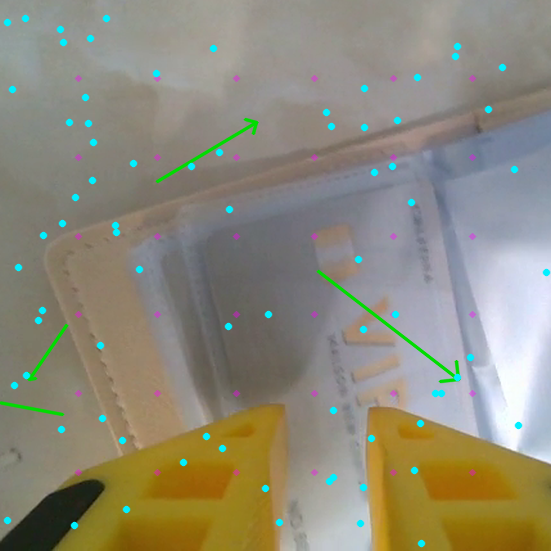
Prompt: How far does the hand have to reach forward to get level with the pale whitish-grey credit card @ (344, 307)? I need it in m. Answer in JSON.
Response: {"estimate_m": 0.023}

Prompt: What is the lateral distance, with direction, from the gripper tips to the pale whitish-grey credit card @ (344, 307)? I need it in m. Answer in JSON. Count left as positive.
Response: {"left_m": -0.004}

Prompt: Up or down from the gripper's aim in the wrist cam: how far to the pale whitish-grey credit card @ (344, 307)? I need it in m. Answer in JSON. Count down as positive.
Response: {"down_m": -0.012}

